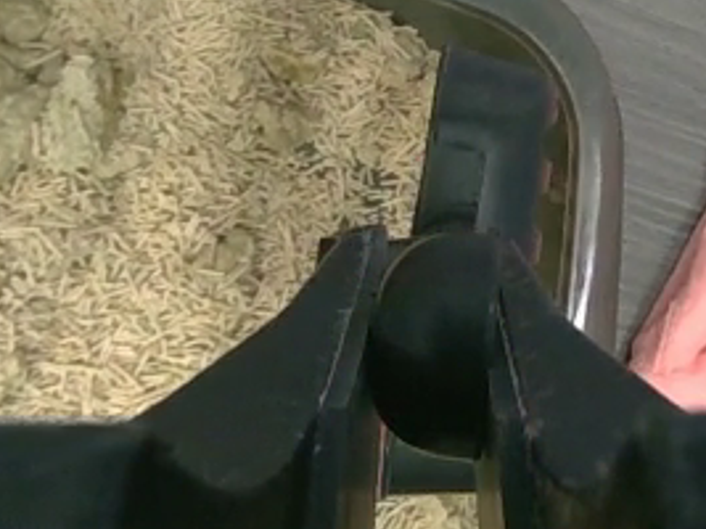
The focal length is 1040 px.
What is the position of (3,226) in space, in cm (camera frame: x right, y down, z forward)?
(-10.2, -1.2, 31.5)

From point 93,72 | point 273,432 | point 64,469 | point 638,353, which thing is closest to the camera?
point 64,469

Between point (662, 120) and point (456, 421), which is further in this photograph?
point (662, 120)

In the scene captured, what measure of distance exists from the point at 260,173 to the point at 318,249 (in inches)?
1.25

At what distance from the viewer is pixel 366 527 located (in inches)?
4.32

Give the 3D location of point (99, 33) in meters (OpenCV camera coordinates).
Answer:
(-0.079, -0.073, 0.326)

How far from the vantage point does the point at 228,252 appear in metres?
0.340

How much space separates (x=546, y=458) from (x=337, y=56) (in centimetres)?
28.0

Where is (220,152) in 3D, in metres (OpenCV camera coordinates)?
(-0.042, -0.037, 0.340)

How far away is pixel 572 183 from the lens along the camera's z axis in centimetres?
26.2

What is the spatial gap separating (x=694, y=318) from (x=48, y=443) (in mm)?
352

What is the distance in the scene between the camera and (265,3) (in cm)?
33.0

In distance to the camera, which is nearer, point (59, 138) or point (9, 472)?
point (9, 472)

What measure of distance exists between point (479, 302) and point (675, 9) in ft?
1.005

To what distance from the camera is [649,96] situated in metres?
0.379

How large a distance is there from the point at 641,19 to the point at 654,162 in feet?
0.179

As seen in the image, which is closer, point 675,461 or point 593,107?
point 675,461

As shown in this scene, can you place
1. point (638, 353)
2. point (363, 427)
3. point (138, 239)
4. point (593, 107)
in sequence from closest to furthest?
point (363, 427)
point (593, 107)
point (138, 239)
point (638, 353)

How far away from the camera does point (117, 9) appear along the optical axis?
12.85 inches

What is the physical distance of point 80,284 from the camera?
1.065 ft

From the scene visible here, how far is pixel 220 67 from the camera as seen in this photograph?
33.3 centimetres

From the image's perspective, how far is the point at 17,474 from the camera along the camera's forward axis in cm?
3.6

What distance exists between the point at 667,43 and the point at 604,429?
331 millimetres
